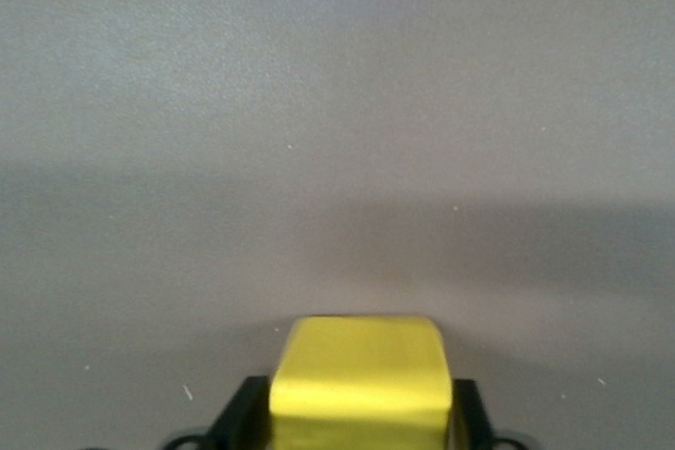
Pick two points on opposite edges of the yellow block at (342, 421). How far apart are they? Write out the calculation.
Real size: about 5.0 cm
Edge pixels: (271, 421), (450, 421)
Size in the image = 450 - 271 = 179 px
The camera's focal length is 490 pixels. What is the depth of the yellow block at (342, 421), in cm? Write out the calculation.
Distance from the camera = focal length * real size / size in the image = 490 * 5.0 / 179 = 13.7 cm
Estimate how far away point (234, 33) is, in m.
0.162
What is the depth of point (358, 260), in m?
0.175
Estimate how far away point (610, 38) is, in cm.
16.2
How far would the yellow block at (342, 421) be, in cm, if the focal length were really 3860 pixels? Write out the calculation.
Distance from the camera = focal length * real size / size in the image = 3860 * 5.0 / 179 = 107.8 cm
